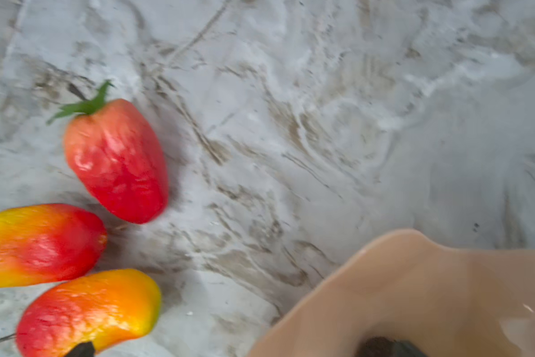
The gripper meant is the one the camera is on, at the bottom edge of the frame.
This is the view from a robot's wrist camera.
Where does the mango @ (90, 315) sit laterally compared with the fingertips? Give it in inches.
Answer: 3.2 left
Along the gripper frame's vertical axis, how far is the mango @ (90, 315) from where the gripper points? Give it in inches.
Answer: 1.8 down
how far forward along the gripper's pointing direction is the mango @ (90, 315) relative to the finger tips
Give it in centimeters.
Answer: 5.5
